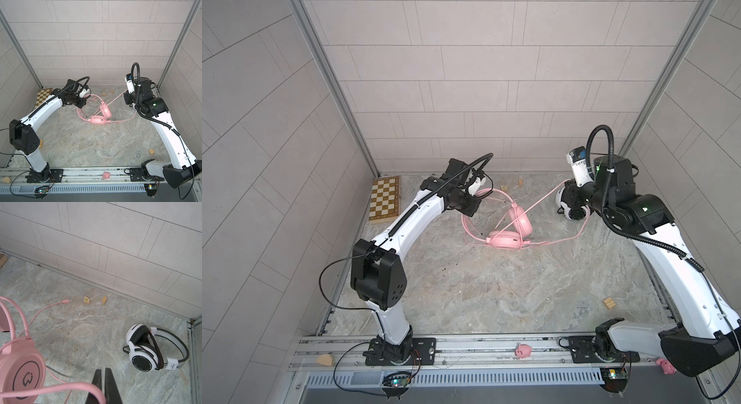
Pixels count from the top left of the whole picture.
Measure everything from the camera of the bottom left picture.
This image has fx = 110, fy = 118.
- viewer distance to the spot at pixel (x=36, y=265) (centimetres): 66.6
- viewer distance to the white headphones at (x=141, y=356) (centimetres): 36.5
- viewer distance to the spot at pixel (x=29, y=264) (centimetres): 65.5
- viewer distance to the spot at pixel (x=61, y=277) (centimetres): 62.6
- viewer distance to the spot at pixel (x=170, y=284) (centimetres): 50.1
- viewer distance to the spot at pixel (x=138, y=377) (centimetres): 40.6
